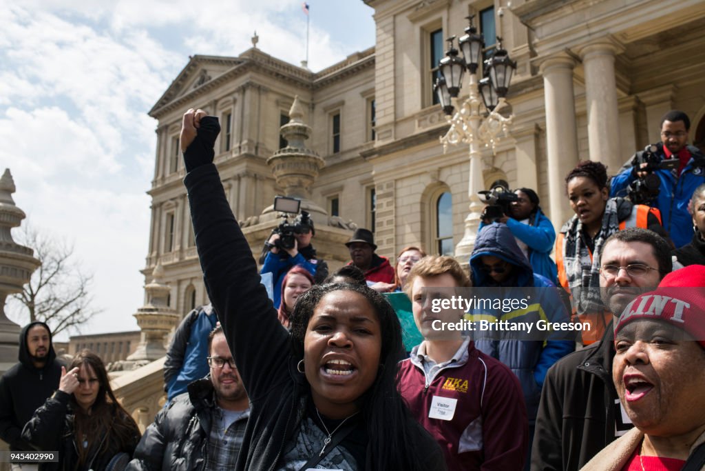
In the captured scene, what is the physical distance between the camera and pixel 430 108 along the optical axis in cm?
2139

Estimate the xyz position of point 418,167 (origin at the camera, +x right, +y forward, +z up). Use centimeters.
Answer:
(237, 2177, 246)

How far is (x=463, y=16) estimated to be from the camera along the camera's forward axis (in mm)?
20938

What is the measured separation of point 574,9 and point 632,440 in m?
13.3

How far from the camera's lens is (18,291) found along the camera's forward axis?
7.86 metres

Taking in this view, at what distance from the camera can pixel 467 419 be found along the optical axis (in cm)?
299

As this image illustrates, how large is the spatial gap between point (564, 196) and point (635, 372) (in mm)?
11809

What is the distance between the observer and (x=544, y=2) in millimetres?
13578

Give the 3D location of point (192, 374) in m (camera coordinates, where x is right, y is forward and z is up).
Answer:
(-1.31, 4.93, -1.13)

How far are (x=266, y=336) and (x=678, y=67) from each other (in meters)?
15.1

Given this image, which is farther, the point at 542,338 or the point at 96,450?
the point at 96,450

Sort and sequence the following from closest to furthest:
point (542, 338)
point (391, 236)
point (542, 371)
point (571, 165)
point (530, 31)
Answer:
point (542, 338), point (542, 371), point (571, 165), point (530, 31), point (391, 236)

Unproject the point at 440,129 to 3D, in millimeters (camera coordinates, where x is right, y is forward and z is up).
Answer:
(3027, 20656, 3604)

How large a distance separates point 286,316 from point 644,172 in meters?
3.30

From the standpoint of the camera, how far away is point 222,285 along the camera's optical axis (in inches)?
81.0

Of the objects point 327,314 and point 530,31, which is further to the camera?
point 530,31

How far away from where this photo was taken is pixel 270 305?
2121mm

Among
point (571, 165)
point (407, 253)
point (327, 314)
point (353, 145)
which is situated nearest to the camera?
point (327, 314)

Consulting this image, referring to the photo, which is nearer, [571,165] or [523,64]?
[571,165]

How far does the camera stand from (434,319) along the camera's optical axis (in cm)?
312

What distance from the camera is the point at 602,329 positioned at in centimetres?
251

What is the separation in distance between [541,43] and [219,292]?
527 inches

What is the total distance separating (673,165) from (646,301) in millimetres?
4216
